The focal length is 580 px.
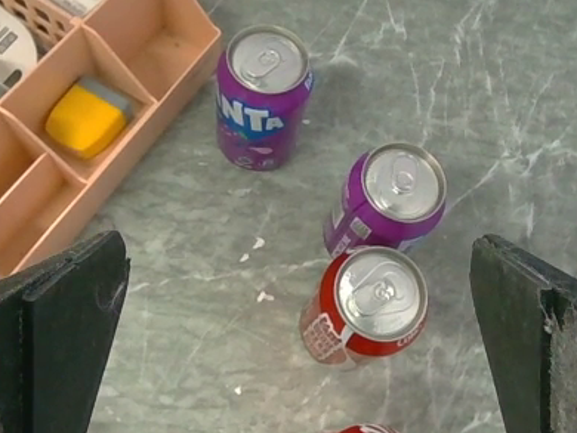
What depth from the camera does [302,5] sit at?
21.03 inches

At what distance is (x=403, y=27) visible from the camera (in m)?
0.539

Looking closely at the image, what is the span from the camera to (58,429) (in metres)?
0.113

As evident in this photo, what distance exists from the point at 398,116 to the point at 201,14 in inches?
7.39

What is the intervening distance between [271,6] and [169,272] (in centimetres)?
26.4

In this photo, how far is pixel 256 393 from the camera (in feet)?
1.359

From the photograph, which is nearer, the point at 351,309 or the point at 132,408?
the point at 351,309

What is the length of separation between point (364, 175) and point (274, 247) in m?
0.123

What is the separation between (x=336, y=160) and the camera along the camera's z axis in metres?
0.483

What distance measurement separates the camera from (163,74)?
1.604ft

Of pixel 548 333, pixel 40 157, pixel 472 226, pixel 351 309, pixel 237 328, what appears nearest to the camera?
pixel 548 333

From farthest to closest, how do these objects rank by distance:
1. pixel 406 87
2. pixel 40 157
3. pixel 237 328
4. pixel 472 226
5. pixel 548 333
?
pixel 406 87
pixel 472 226
pixel 237 328
pixel 40 157
pixel 548 333

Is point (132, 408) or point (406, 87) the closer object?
point (132, 408)

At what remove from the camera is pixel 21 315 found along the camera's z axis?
0.097 meters

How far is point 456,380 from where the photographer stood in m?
0.433

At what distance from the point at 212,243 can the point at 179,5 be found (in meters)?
0.193

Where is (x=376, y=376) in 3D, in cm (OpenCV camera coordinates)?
(6.4, 11.5, 42.7)

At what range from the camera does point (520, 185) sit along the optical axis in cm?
49.5

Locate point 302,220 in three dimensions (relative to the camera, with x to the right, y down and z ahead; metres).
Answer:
(0.011, 0.003, 0.461)

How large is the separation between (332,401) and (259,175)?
0.180 m

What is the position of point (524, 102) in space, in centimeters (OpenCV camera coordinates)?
(22.1, -10.6, 52.6)

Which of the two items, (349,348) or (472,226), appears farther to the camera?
(472,226)

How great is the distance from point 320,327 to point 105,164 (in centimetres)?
19.0
